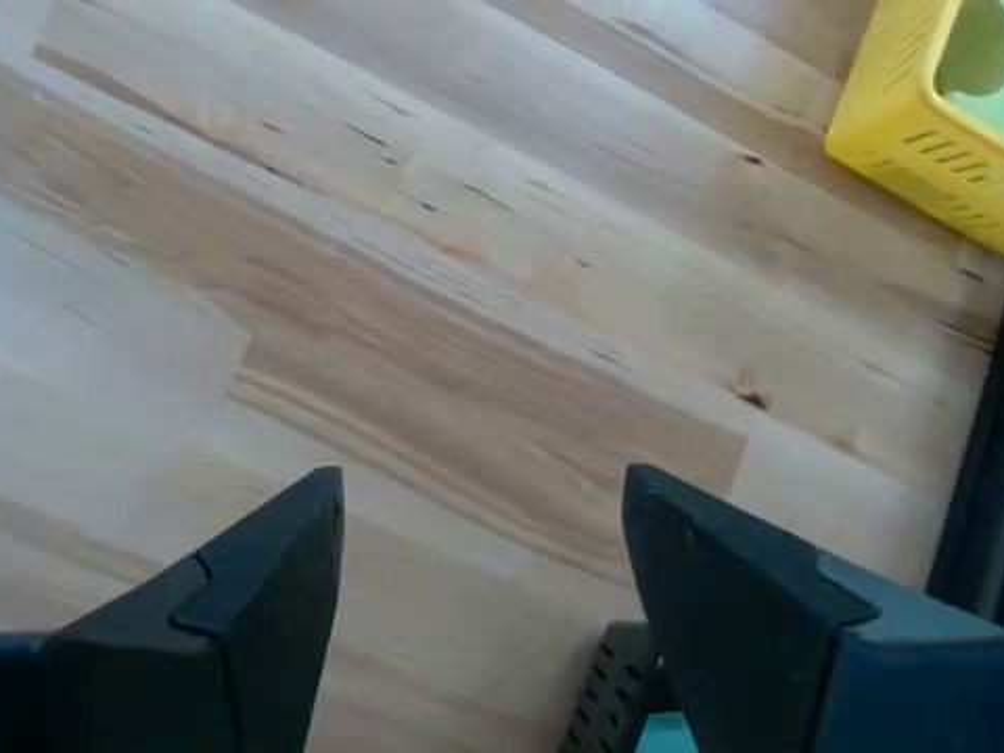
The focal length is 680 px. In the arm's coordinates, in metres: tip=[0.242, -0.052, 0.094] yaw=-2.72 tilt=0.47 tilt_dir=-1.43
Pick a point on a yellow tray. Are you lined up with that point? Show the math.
Yellow tray: pixel (904, 137)
Going straight down, the gripper lands at: (409, 466)
Offset right in the picture: about 0.161 m
Offset up in the picture: about 0.110 m
Picture right, in the arm's axes = (cos(yaw), sin(yaw)) = (cos(-2.72), sin(-2.72)) = (-0.912, -0.409)
Picture up, in the arm's axes = (-sin(yaw), cos(yaw)) = (0.409, -0.912)
Move = offset right * picture right + offset up * picture up = 0.161 * (-0.912, -0.409) + 0.110 * (0.409, -0.912) = (-0.102, -0.166) m
Goal = tip + move = (0.242, -0.052) + (-0.102, -0.166) = (0.140, -0.218) m
Length of the move = sqrt((-0.102)^2 + (-0.166)^2) = 0.195 m
Lined up (within 0.02 m)? 0.195 >= 0.02, so no
